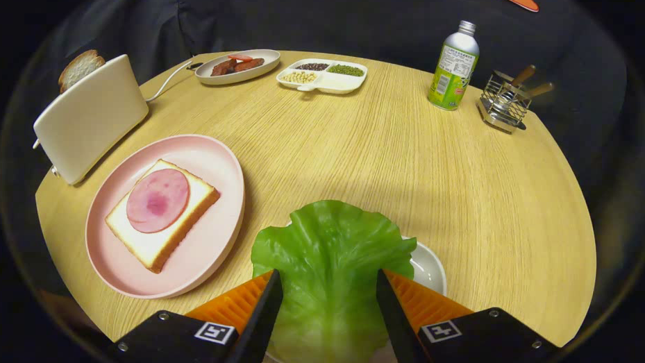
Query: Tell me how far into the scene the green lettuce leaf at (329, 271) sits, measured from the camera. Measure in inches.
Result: 5.3
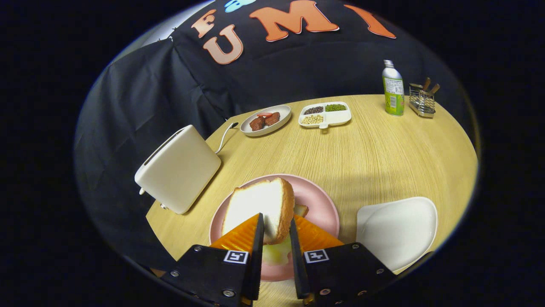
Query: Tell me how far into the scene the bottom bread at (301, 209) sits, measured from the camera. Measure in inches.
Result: 7.4
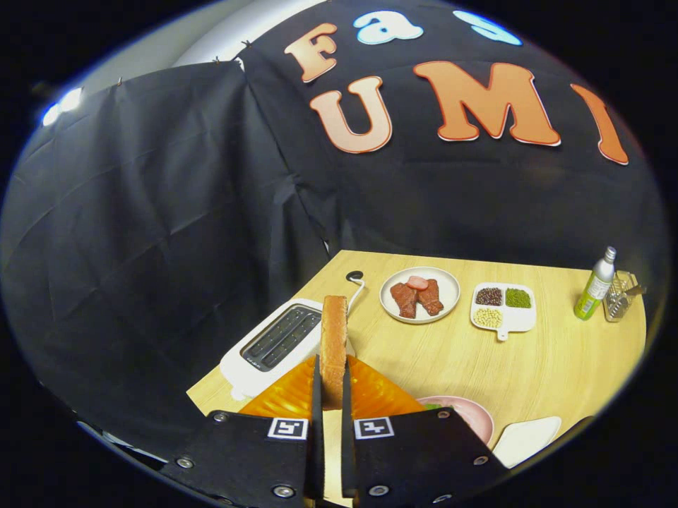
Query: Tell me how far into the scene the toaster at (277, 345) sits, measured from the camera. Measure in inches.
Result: 12.2
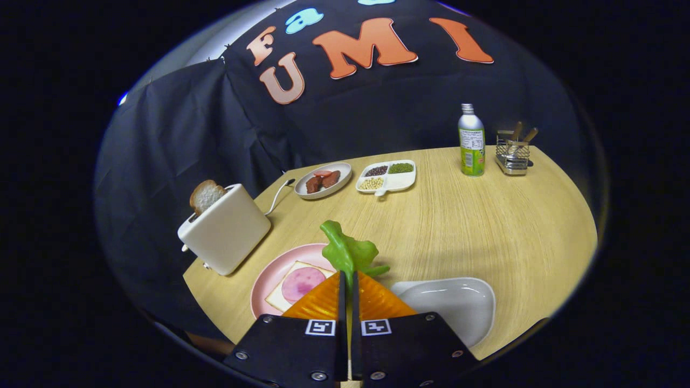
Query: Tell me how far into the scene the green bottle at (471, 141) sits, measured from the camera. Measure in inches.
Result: 11.1
